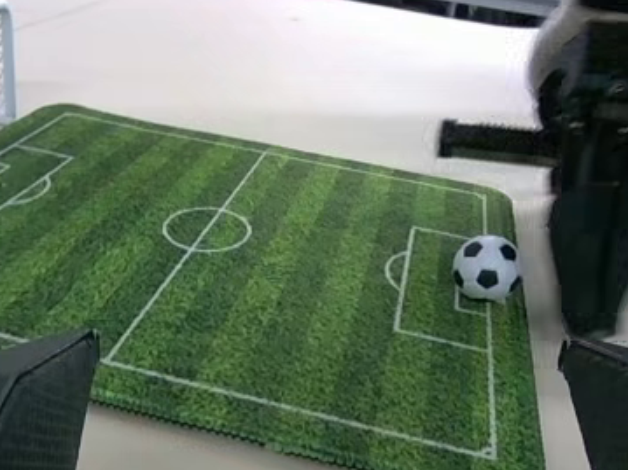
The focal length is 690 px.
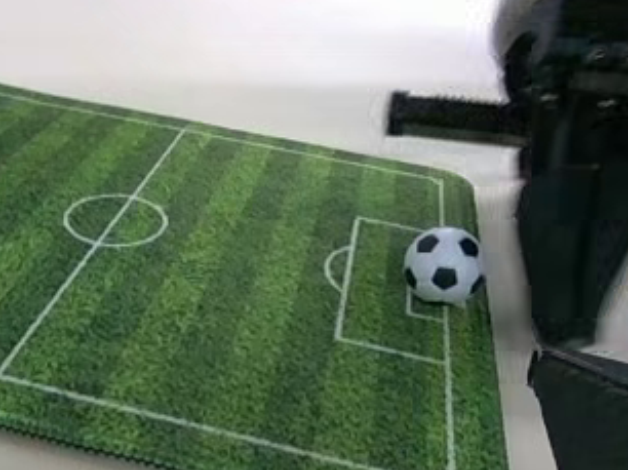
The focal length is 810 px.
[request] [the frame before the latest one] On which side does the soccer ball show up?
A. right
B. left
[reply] A
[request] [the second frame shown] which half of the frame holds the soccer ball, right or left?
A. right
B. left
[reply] A
